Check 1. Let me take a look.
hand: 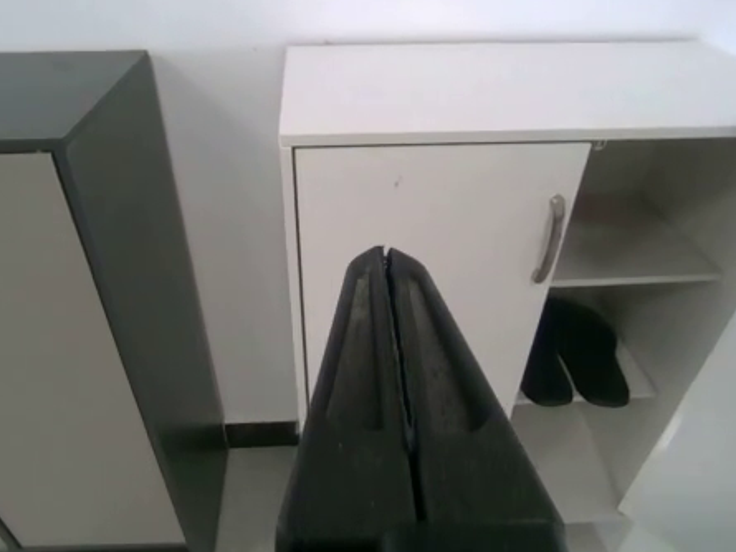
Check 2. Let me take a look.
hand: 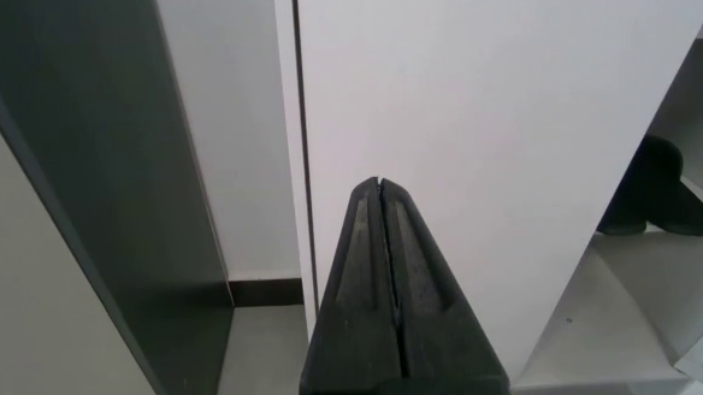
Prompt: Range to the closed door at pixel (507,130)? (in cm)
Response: About 32.6 cm from the camera.

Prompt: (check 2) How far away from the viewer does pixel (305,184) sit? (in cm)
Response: Approximately 35.8 cm.

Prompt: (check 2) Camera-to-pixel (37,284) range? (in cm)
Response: Approximately 37.7 cm.

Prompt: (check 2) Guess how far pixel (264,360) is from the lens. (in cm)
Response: Its depth is about 75.9 cm.

